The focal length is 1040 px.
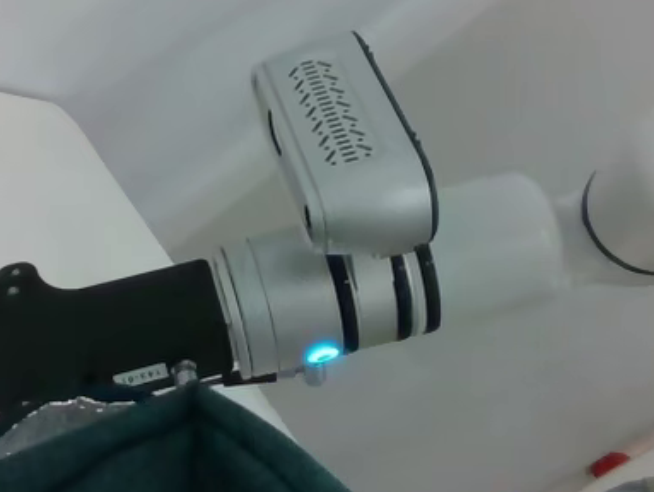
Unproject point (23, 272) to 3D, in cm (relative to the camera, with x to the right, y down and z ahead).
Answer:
(-11.4, 1.0, 38.4)

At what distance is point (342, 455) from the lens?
163.7 cm

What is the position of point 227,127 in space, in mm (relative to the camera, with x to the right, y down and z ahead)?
(-116, -139, 1221)

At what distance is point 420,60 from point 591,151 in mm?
277

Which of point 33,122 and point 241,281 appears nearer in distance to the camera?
point 241,281

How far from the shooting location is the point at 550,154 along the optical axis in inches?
60.87

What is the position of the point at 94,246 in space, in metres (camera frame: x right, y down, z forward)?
(-0.166, 0.000, 0.736)

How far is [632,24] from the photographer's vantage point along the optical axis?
1.50m

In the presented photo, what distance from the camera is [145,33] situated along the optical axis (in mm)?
820

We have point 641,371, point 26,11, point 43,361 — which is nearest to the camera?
point 43,361

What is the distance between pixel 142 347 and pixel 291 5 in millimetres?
643

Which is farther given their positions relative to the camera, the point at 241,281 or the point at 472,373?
the point at 472,373

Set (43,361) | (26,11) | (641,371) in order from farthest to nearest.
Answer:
1. (641,371)
2. (26,11)
3. (43,361)

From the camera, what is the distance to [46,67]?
2.515ft

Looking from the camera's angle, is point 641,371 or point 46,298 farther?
point 641,371

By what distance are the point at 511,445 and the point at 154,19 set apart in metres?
1.01

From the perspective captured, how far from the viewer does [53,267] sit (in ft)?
2.18

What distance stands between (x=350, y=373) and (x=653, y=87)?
59.6 centimetres

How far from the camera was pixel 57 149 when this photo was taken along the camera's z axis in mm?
781

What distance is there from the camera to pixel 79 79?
2.700 ft

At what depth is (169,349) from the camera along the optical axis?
0.38m

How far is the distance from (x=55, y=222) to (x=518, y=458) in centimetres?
107.0

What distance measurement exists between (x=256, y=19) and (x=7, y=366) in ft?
2.06
